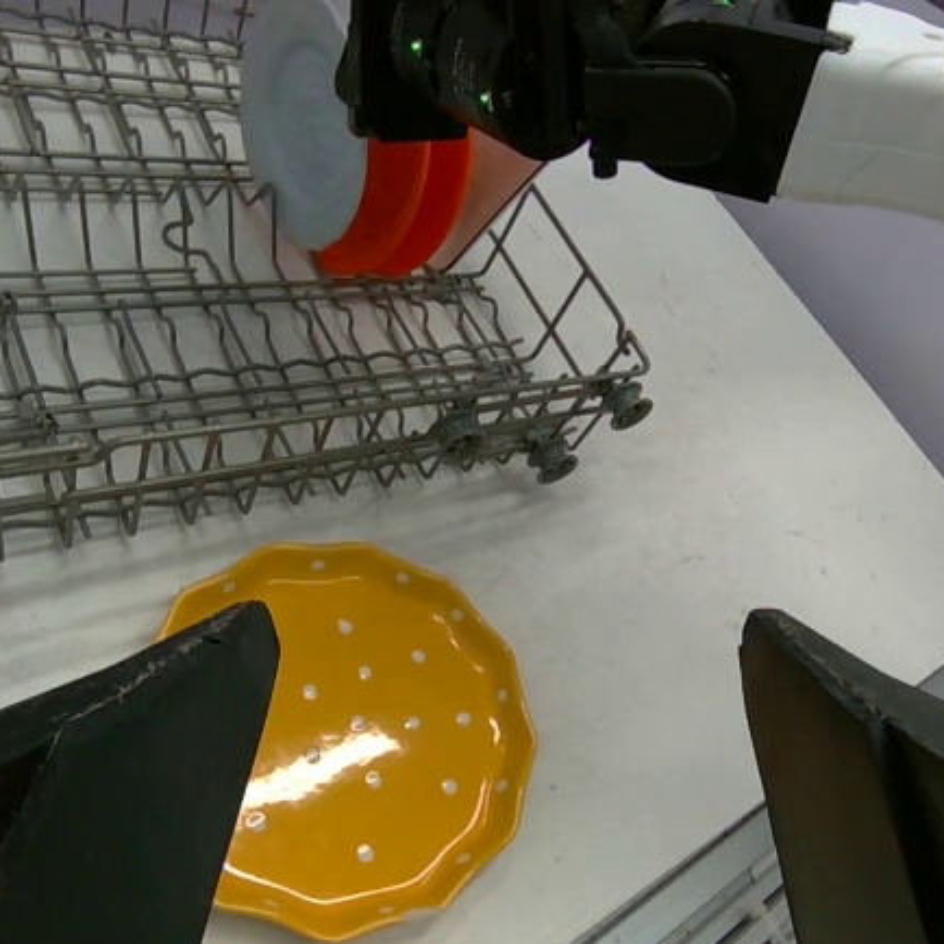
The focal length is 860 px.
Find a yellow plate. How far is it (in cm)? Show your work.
Position in the image: (399, 744)
Edge pixels: (319, 548), (396, 920)
Size in pixels = √((396 − 319)² + (920 − 548)²) = 380 px
Real size ≈ 18.8 cm
Distance from the camera = focal length × real size ÷ size in pixels = 860 × 18.8 ÷ 380 = 42.5 cm
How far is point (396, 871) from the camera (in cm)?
39.5
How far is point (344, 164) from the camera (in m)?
0.501
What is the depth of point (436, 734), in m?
0.438
